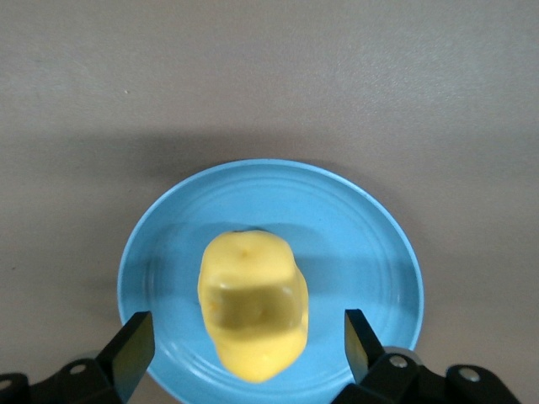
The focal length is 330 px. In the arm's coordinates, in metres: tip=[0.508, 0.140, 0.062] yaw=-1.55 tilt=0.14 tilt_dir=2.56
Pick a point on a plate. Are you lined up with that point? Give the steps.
Plate: pixel (354, 256)
Going straight down, the gripper lands at: (251, 313)
Gap right in the picture ≈ 0.061 m
Gap up in the picture ≈ 0.015 m
Picture right, in the arm's axes = (cos(yaw), sin(yaw)) = (cos(-1.55), sin(-1.55)) = (0.021, -1.000)
Picture up, in the arm's axes = (-sin(yaw), cos(yaw)) = (1.000, 0.021)
Move = gap right · picture right + gap up · picture up = 0.061 · (0.021, -1.000) + 0.015 · (1.000, 0.021) = (0.016, -0.061) m
Target = tip + move = (0.508, 0.140) + (0.016, -0.061) = (0.524, 0.079) m
Length of the move = √(0.016² + (-0.061)²) = 0.063 m
Lined up (within 0.02 m)? 0.063 ≥ 0.02, so no
